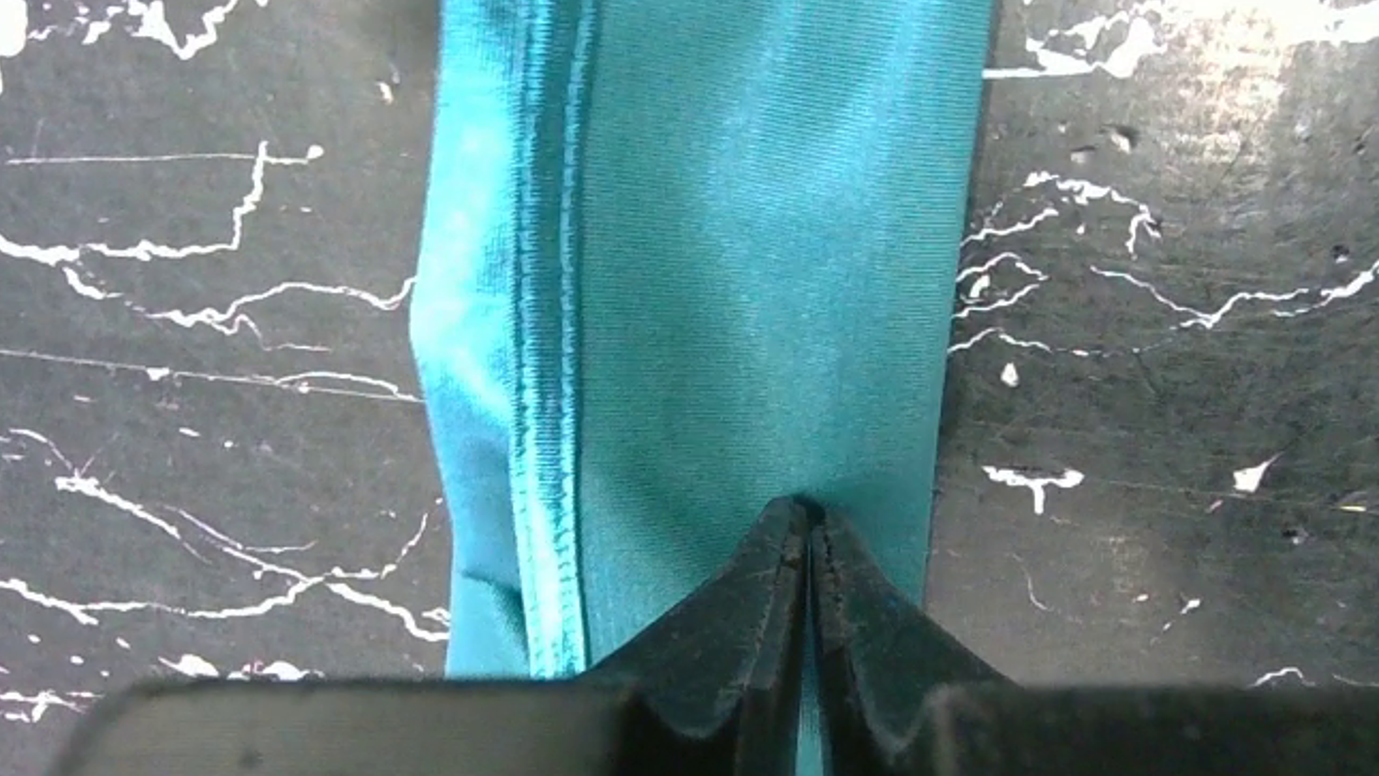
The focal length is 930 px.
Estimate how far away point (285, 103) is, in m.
0.153
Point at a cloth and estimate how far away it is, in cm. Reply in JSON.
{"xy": [713, 41], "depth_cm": 13.3}
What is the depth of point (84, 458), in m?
0.186
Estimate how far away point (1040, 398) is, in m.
0.151
